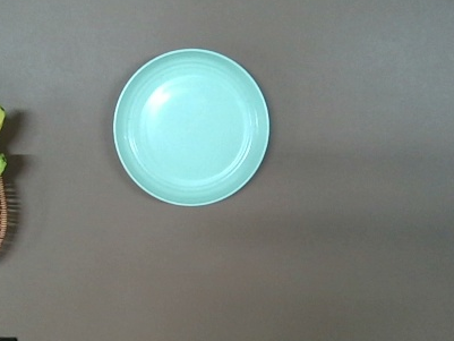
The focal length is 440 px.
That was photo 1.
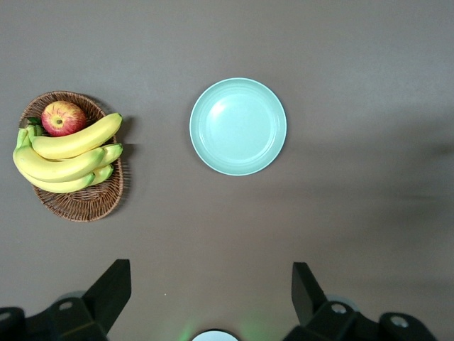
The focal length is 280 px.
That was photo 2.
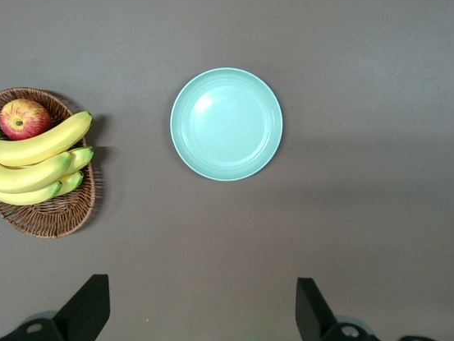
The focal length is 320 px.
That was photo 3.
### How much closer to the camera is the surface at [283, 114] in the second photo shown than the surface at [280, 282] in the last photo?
8.7 centimeters.

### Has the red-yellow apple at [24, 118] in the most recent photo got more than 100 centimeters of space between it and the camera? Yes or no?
No.

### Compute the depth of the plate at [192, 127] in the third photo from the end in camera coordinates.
Approx. 57.9 centimeters.

